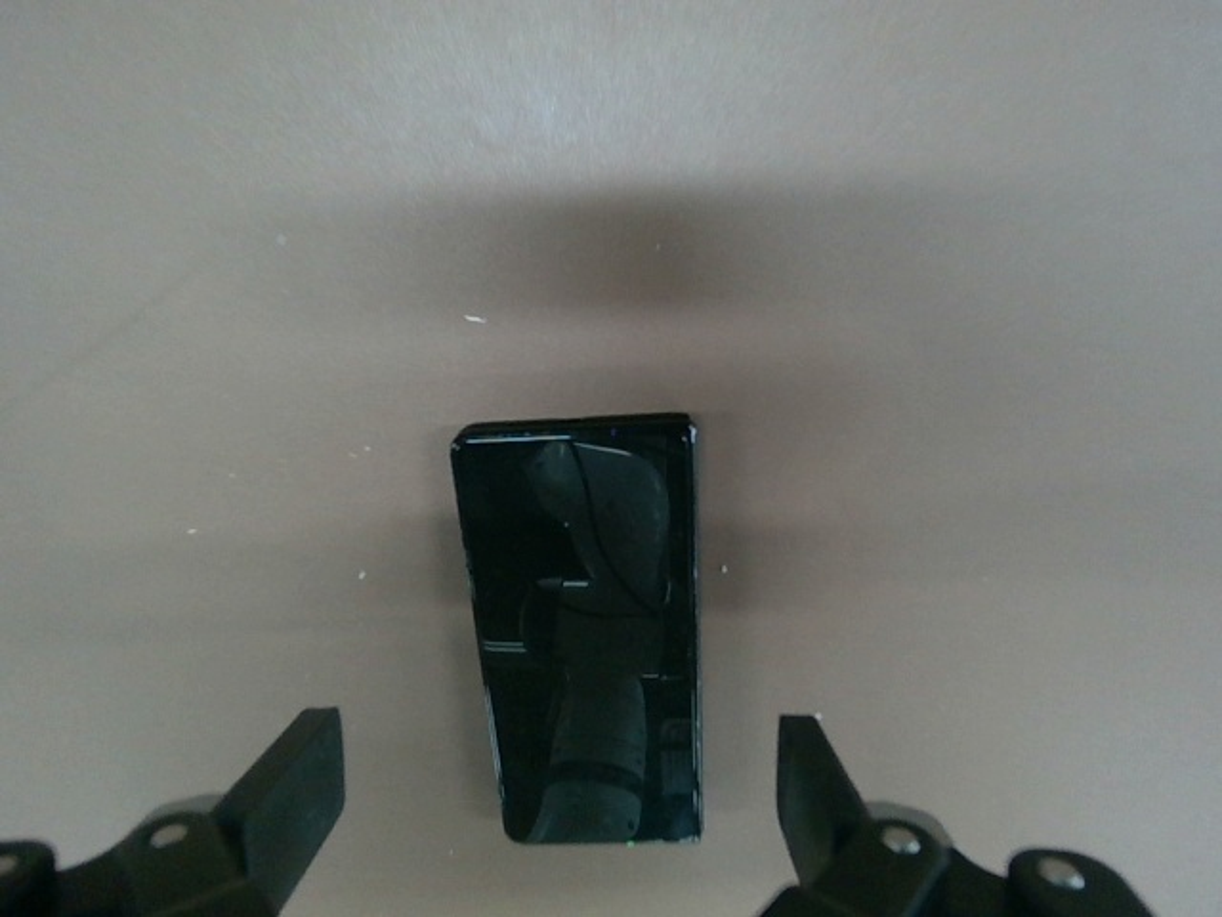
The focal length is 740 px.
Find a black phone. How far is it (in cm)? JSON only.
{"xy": [575, 507], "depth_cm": 21.6}
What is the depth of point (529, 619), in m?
0.229
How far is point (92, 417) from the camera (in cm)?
22.0
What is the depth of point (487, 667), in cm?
23.6
